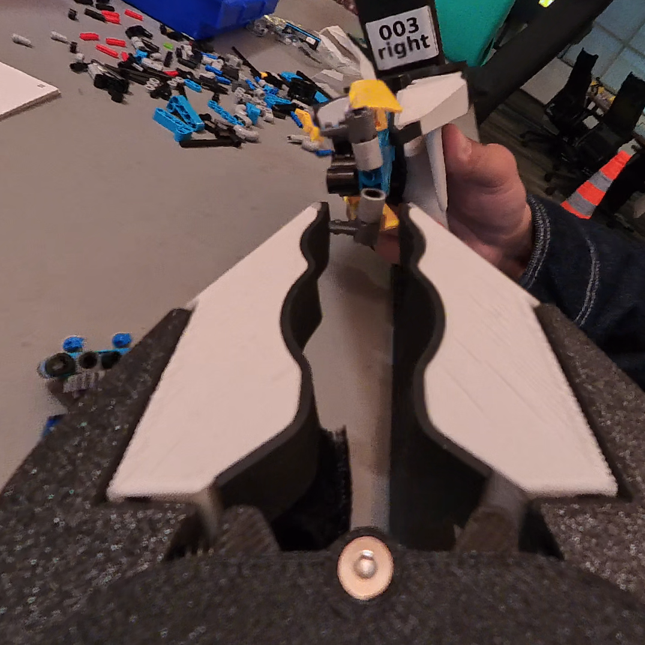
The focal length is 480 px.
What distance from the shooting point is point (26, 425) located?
0.186 metres

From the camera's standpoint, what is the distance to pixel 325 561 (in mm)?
56

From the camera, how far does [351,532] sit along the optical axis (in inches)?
8.03

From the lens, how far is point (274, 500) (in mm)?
77

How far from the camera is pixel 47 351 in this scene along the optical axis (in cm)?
20.5

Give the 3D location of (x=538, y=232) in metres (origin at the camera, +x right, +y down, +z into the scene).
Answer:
(0.147, -0.062, 0.306)

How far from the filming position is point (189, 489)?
69 millimetres

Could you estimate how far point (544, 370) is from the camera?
7.9cm

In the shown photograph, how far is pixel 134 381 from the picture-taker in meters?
0.084

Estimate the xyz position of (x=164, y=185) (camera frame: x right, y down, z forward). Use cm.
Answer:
(-9.7, -9.0, 30.7)

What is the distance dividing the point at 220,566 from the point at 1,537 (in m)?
0.029

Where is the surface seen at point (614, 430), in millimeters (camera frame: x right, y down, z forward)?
(43, 15, 69)

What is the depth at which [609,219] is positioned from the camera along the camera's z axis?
3648 millimetres
